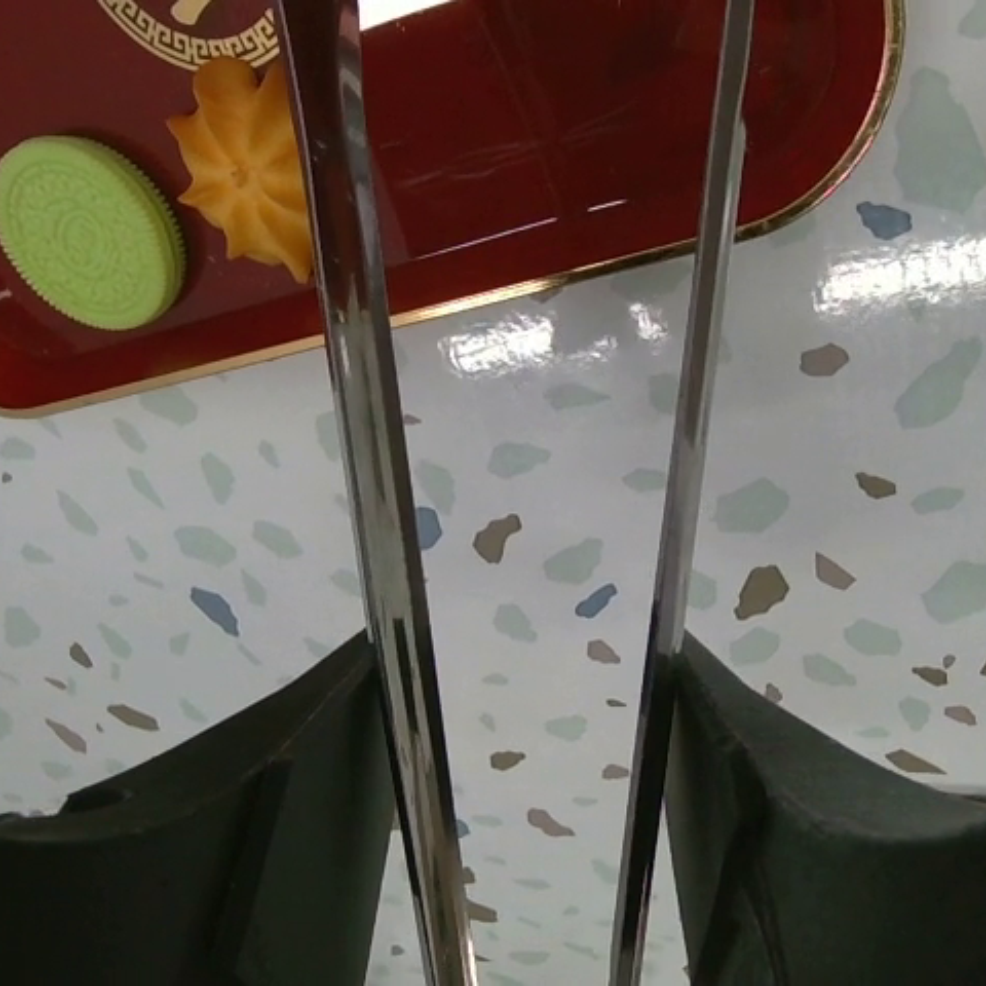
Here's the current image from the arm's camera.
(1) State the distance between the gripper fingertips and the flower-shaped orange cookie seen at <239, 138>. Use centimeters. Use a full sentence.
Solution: Right now, the flower-shaped orange cookie seen at <239, 138> is 11.4 cm from the gripper tips.
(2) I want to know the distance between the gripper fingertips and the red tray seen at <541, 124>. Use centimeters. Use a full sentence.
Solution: Distance from the claw tips to the red tray is estimated at 10.0 cm.
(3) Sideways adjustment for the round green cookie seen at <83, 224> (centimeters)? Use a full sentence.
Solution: For the fingers to line up with the round green cookie seen at <83, 224>, the hand should shift 10.4 cm to the left.
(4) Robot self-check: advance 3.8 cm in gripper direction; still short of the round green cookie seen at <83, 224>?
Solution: yep
